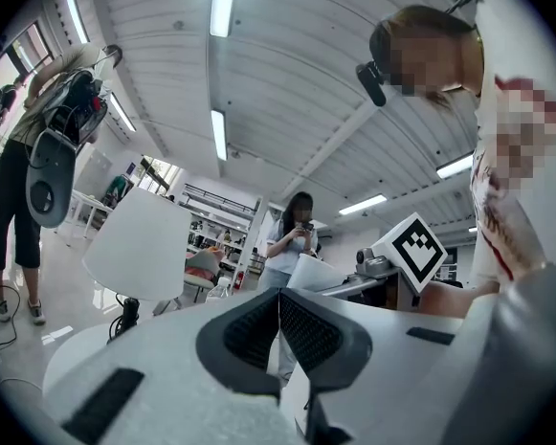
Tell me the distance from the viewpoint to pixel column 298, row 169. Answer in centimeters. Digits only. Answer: 300.3
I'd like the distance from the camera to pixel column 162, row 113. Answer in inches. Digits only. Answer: 80.4
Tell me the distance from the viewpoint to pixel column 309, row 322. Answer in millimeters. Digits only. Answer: 82
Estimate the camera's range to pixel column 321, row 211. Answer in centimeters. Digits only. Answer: 447.6
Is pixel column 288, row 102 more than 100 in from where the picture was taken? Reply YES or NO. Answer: NO
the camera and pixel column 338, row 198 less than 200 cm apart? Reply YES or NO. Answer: NO
